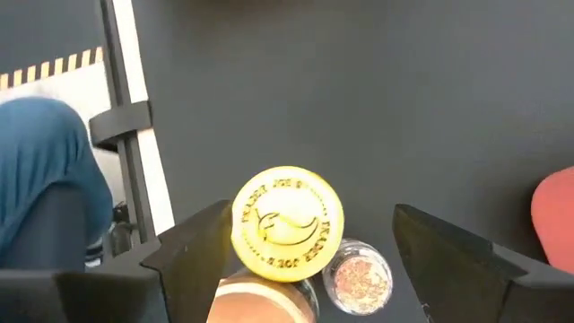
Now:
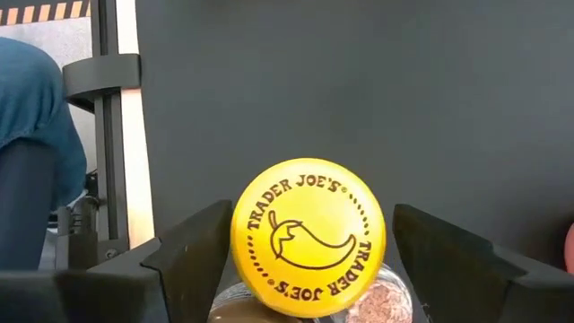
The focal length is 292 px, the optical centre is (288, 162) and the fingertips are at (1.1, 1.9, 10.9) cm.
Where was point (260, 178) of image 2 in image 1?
[246, 185]
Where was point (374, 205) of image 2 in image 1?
[331, 194]
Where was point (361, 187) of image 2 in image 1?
[320, 182]
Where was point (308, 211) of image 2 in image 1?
[282, 204]
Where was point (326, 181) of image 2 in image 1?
[292, 182]
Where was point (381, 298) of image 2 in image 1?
[362, 271]
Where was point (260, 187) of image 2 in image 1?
[246, 192]
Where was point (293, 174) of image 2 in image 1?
[269, 180]
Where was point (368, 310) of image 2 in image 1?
[353, 282]
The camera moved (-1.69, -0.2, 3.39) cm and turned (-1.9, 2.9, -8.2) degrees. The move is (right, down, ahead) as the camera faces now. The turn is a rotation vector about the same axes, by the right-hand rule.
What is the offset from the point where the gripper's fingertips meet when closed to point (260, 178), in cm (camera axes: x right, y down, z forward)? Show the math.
In image 1: (246, 185)
Lens distortion: small
With the camera's turn undone = (246, 185) rotated by (1.9, -2.9, 8.2) degrees = (229, 168)
Disparity in x = 229 − 260 = -31 px
Pixels from centre = 229 − 288 = -59 px
Depth = (focal length × move right − pixels from centre × move ahead) ÷ disparity = (292 × (-1.69) − (-59) × 3.39) ÷ (-31) = (-493.48 − (-200.01)) ÷ (-31) = -293.47 ÷ (-31) = 9.5 cm
Right of the camera = (x − centre x) × depth ÷ focal length = (260 − 288) × 9.5 ÷ 292 = -0.9 cm
Down from the camera = (y − centre y) × depth ÷ focal length = (178 − 162) × 9.5 ÷ 292 = 0.5 cm
From the fingertips = (right, down, depth) − fingertips = (-0.9, 0.5, 9.5) − (1.1, 1.9, 10.9) = (-2.0, -1.4, -1.4) cm
Would the fingertips close on that exact spot? maybe
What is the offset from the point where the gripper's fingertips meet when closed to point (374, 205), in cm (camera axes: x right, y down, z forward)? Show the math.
In image 1: (331, 194)
Lens distortion: small
With the camera's turn undone = (331, 194) rotated by (1.9, -2.9, 8.2) degrees = (312, 189)
Disparity in x = 312 − 374 = -62 px
Pixels from centre = 312 − 288 = 24 px
Depth = (focal length × move right − pixels from centre × move ahead) ÷ disparity = (292 × (-1.69) − 24 × 3.39) ÷ (-62) = (-493.48 − 81.36) ÷ (-62) = -574.84 ÷ (-62) = 9.3 cm
Right of the camera = (x − centre x) × depth ÷ focal length = (374 − 288) × 9.3 ÷ 292 = 2.7 cm
Down from the camera = (y − centre y) × depth ÷ focal length = (205 − 162) × 9.3 ÷ 292 = 1.4 cm
From the fingertips = (right, down, depth) − fingertips = (2.7, 1.4, 9.3) − (1.1, 1.9, 10.9) = (1.6, -0.5, -1.6) cm
Would the fingertips close on that exact spot? maybe
